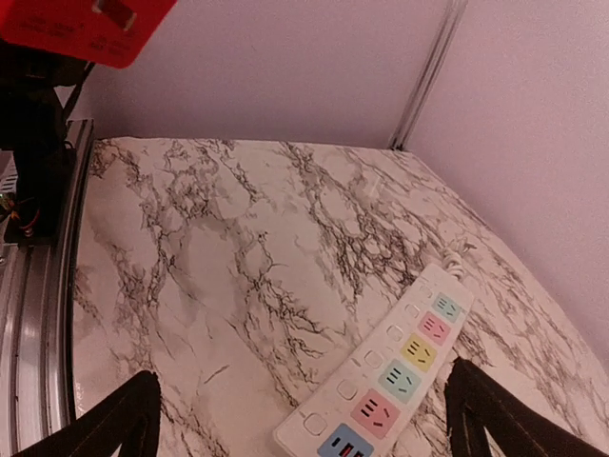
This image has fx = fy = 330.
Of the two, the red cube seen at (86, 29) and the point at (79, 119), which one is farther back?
The more distant is the point at (79, 119).

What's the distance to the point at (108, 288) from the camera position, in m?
Close to 0.278 m.

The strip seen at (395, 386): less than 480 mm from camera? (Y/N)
Y

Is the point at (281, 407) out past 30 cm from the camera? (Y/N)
N

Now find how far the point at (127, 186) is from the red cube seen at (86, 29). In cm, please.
Estimated: 36.8 cm.

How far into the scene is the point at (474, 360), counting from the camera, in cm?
About 32.9 cm.

